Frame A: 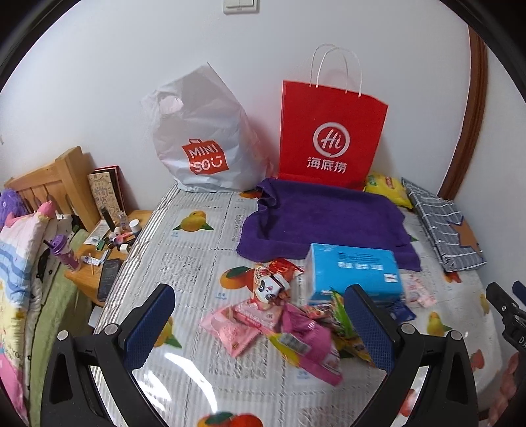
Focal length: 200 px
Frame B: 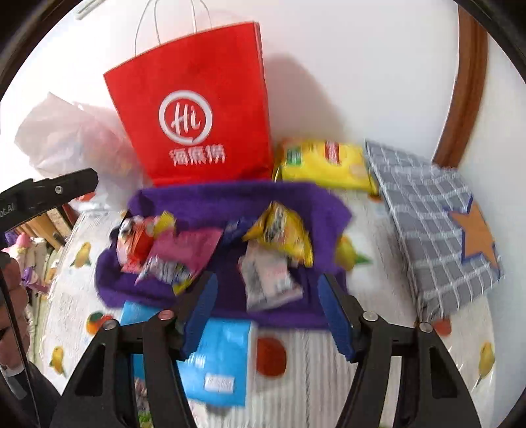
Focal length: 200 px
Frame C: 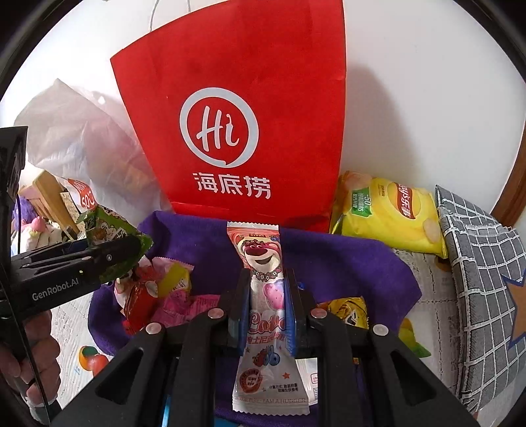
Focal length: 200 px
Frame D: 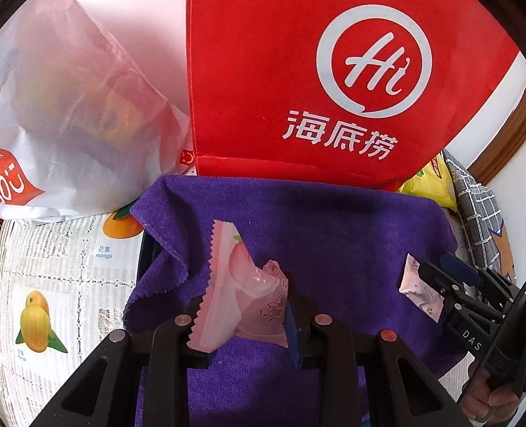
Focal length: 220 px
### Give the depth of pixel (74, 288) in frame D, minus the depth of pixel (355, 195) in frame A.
-336 mm

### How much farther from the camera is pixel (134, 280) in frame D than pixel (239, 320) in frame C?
80 mm

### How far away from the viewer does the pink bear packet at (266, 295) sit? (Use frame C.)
102 mm

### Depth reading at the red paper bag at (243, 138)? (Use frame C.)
169 mm

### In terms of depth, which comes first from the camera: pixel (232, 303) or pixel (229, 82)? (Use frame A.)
Pixel (232, 303)

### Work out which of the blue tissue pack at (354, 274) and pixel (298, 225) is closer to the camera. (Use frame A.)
The blue tissue pack at (354, 274)

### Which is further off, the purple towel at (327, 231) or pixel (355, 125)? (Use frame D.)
The purple towel at (327, 231)

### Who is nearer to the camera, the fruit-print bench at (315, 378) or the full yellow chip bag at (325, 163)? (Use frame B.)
The fruit-print bench

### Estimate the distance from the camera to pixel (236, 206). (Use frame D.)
192 mm

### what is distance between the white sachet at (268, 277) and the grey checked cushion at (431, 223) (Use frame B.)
282 mm

